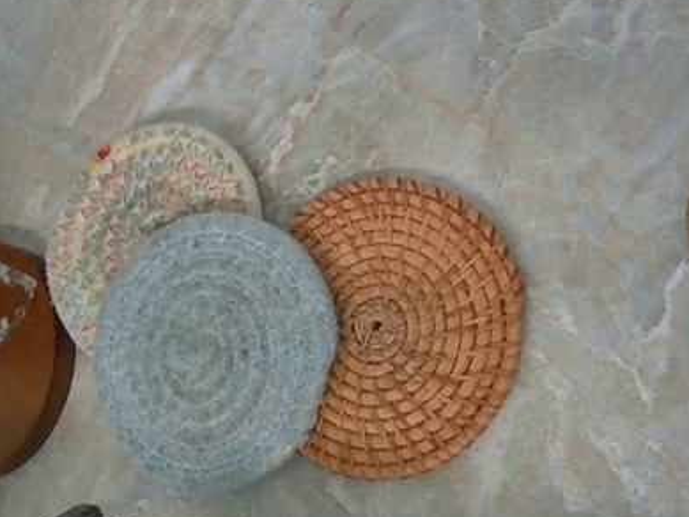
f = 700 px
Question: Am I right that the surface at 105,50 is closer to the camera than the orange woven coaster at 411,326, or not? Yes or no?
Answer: no

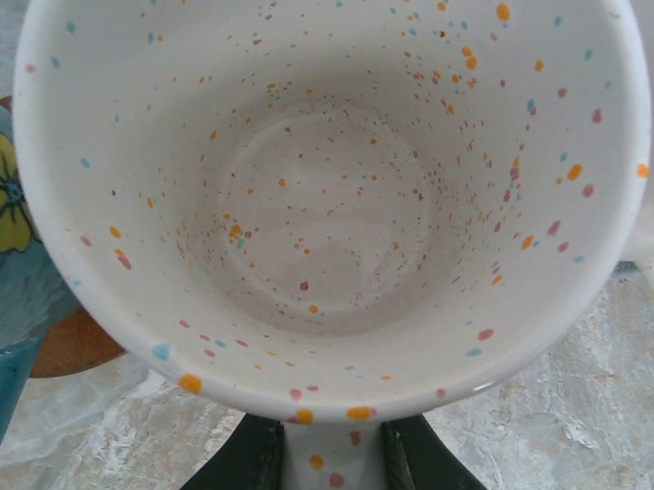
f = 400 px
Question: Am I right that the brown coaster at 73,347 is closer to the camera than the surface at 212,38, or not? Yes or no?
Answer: no

